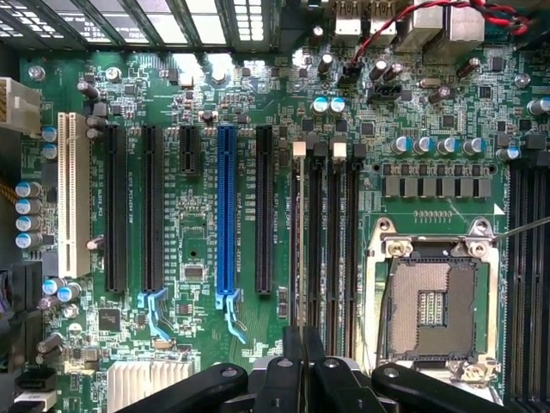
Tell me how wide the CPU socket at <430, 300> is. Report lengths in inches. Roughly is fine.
2 in
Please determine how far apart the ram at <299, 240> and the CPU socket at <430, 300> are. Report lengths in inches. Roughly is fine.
3 in
